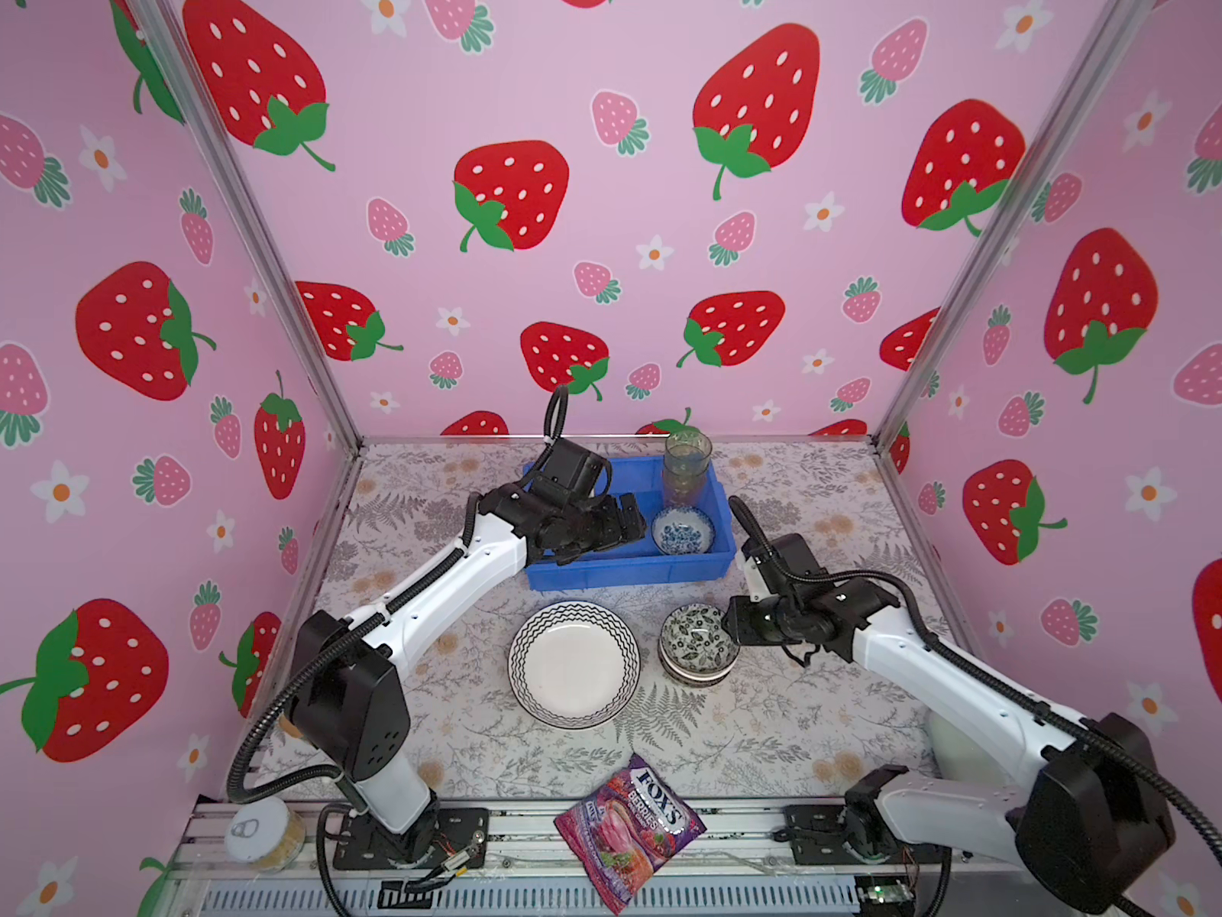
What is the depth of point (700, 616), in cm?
87.7
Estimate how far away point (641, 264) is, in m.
0.97
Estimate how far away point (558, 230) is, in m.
0.92
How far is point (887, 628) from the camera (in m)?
0.55
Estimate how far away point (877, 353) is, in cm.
111.9
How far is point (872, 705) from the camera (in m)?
0.88
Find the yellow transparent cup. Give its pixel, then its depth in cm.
(686, 478), 100.9 cm
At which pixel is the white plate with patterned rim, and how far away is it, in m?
(572, 664), 0.890 m
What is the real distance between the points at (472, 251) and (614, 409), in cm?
43.9
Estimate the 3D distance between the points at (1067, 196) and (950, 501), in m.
0.52
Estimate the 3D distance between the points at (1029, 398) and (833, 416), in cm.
39.3
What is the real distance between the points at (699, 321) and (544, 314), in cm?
29.5
